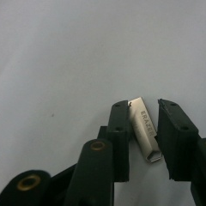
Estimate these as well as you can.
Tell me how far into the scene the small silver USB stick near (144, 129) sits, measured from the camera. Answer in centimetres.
9.4 cm
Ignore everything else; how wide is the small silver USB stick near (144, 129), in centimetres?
1.0 cm
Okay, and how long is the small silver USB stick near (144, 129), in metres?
0.039 m
